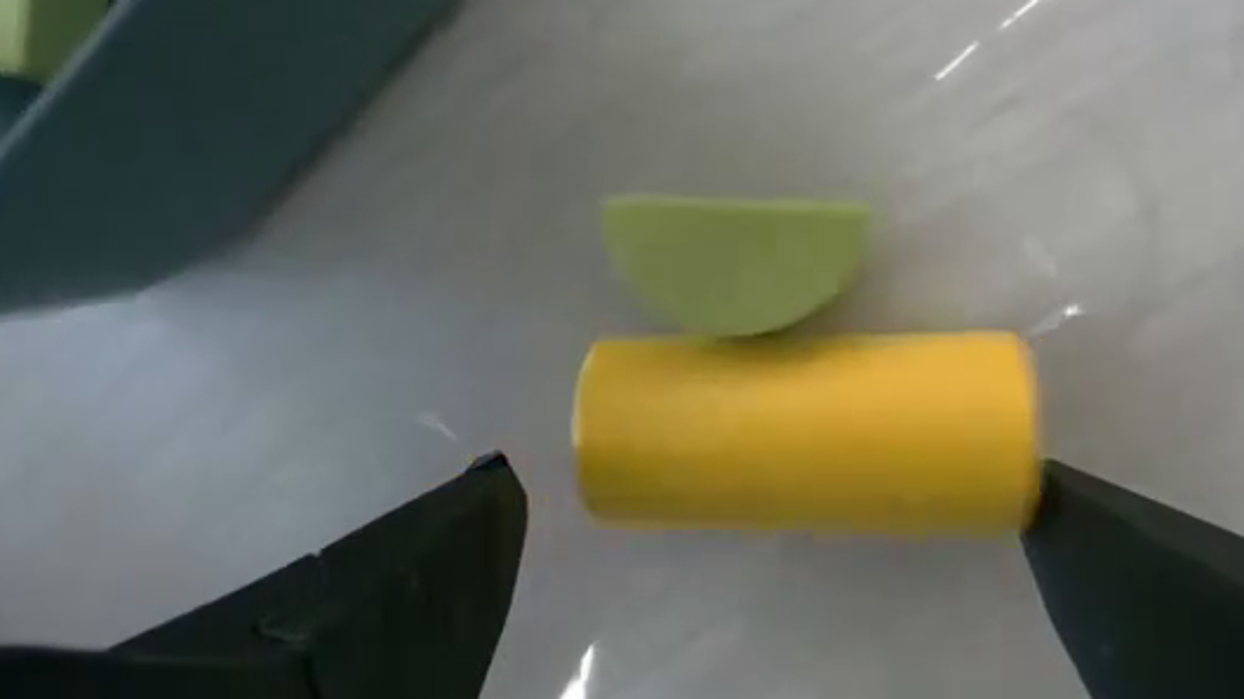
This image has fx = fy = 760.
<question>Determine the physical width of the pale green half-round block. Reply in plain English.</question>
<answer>roughly 19 mm</answer>
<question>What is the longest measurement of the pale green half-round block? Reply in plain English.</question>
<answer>Estimated 35 mm.</answer>
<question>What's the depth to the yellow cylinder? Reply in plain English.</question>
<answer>Around 106 mm.</answer>
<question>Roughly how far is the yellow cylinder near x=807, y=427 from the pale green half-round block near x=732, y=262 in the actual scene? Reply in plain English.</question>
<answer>That's roughly 26 mm.</answer>
